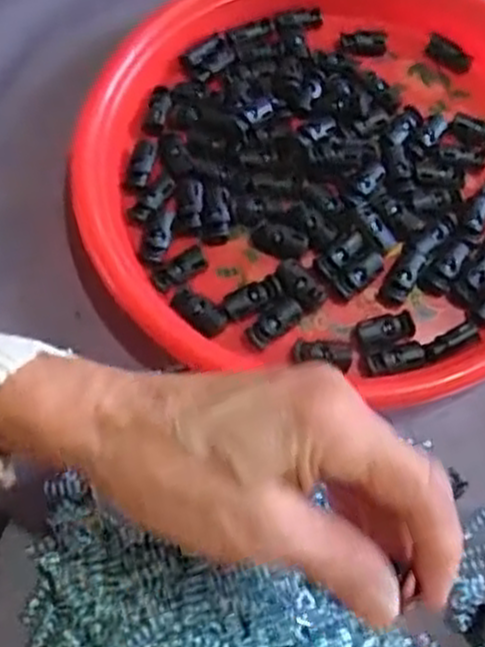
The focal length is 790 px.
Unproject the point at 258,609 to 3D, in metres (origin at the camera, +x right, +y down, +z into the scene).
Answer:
(0.007, 0.108, 0.317)

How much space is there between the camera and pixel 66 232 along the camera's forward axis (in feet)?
1.262

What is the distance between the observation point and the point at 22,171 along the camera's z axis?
0.402 meters

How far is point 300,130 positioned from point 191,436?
0.695 ft

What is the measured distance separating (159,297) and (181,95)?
11.9cm

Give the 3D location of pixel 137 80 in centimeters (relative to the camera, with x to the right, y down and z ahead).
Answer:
(-5.6, -13.0, 41.9)

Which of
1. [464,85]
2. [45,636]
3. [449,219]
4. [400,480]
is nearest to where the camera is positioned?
[400,480]

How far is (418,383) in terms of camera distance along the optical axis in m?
0.342

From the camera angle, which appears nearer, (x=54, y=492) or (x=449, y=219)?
(x=54, y=492)

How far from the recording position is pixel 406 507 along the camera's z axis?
0.248 meters

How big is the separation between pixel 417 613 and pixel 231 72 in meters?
0.282

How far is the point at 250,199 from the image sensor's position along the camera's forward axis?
38.9 cm

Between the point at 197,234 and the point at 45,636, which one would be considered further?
the point at 197,234

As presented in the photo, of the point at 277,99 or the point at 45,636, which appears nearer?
the point at 45,636

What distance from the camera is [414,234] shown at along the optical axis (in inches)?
15.11

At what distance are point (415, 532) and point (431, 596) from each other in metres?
0.024

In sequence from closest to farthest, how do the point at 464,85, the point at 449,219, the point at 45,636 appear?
the point at 45,636 < the point at 449,219 < the point at 464,85

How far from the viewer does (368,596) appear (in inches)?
10.04

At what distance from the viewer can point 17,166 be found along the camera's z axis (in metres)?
0.404

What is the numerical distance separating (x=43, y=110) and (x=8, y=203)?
6.3 centimetres

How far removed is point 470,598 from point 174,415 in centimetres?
16.1

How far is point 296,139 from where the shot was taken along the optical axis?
0.402 meters

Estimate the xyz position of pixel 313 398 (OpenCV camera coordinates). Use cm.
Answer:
(2.2, 2.3, 24.5)
